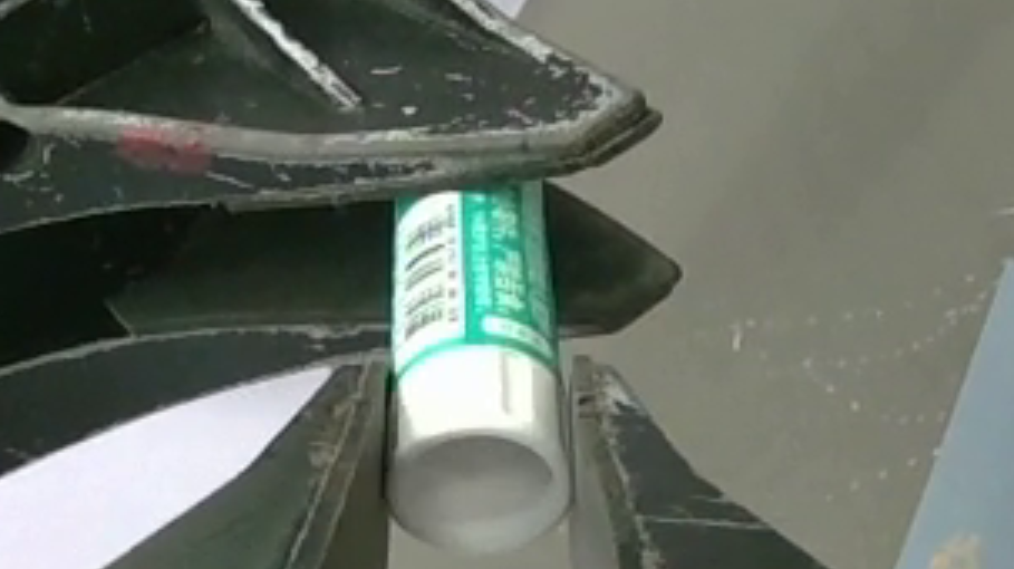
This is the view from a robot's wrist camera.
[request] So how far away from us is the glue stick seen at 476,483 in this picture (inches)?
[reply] About 5.3in from the camera.
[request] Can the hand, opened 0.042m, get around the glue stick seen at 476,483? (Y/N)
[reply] Y
